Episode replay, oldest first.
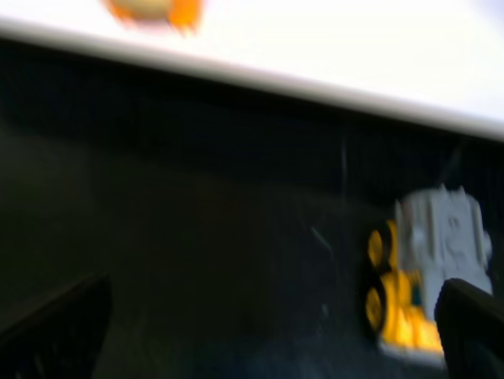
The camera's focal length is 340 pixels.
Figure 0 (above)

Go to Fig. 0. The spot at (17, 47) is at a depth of 13.5 inches.
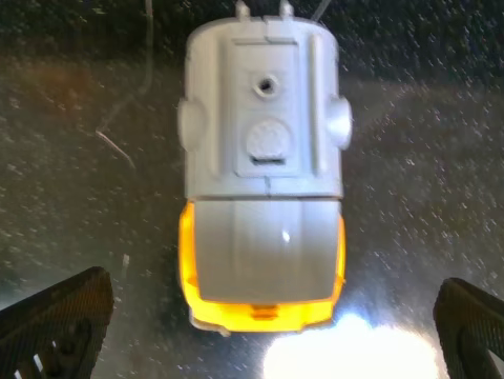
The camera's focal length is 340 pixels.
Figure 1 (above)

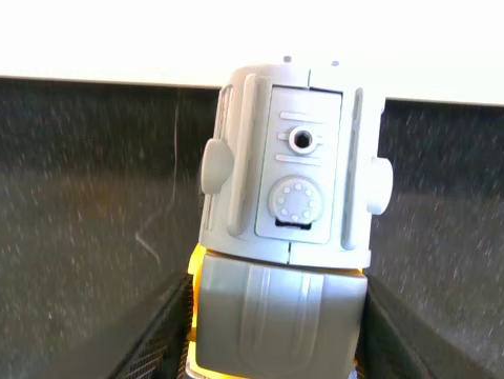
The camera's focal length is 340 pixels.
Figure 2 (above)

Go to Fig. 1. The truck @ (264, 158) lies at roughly 3.6 inches from the camera.
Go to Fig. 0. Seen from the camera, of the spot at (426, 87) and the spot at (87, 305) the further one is the spot at (426, 87).
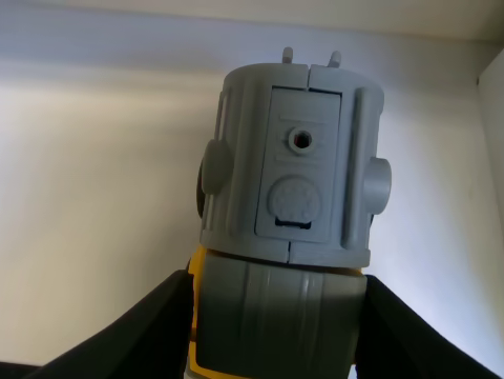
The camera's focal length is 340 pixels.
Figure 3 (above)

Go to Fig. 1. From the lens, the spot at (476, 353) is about 3.1 inches away.
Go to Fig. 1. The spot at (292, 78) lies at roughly 3.7 inches from the camera.
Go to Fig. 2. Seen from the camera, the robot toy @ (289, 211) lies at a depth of 3.2 inches.
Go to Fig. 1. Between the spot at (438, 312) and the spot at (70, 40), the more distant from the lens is the spot at (70, 40).
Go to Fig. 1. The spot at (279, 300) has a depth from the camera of 3.6 inches.
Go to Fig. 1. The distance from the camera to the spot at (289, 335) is 6.1 inches.
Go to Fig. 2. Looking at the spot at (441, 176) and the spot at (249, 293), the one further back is the spot at (441, 176).
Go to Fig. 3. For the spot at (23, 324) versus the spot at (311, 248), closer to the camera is the spot at (311, 248).
